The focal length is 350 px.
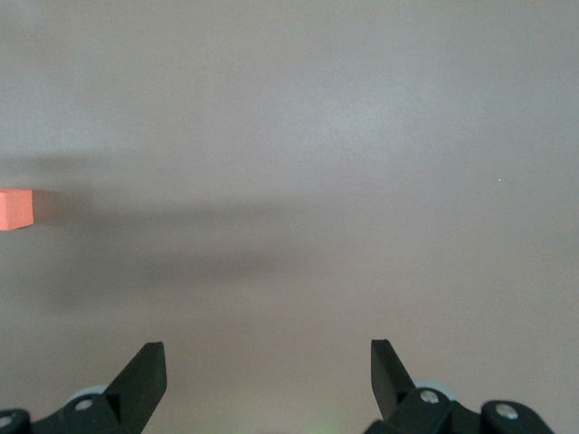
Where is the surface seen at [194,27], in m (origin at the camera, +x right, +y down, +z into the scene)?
(-0.160, -0.315, 0.572)

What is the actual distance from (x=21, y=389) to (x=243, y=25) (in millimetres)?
802

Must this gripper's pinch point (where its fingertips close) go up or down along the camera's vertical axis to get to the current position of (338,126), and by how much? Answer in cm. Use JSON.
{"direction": "up", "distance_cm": 21.6}

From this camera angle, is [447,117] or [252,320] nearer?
[447,117]

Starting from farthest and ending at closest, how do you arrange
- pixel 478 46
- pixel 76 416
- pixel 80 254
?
pixel 80 254 → pixel 478 46 → pixel 76 416

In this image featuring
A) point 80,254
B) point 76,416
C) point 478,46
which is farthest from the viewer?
point 80,254

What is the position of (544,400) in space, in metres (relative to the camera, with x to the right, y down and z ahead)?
(0.476, 0.343, 0.655)

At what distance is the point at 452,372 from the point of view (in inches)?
25.69

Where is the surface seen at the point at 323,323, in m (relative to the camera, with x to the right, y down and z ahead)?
(0.058, 0.193, 0.645)

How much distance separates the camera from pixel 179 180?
0.613 meters

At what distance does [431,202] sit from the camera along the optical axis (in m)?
0.606

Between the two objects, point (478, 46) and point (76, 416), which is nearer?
point (76, 416)

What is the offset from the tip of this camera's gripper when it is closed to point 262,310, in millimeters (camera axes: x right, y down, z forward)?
(-43, 110, 481)

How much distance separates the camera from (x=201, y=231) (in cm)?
62.6

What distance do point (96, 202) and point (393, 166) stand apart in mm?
529

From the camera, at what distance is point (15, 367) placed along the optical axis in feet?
2.220

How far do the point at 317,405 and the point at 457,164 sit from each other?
516 mm

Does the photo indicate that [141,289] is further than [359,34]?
Yes

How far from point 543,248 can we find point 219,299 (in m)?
0.586

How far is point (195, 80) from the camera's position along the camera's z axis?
586 mm

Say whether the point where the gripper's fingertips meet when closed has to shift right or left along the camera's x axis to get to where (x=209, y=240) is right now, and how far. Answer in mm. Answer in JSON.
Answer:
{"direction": "left", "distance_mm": 137}

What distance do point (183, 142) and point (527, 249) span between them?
632 millimetres

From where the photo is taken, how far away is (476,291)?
628mm

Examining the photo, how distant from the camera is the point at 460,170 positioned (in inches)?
23.46

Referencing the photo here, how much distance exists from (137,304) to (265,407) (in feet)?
1.037

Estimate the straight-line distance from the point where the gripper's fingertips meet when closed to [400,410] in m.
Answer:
0.071

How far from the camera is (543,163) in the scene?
0.590 meters
